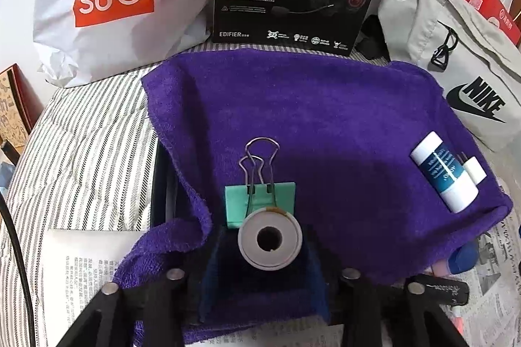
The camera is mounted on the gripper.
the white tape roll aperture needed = 1.2 in.
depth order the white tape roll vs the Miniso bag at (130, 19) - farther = The Miniso bag.
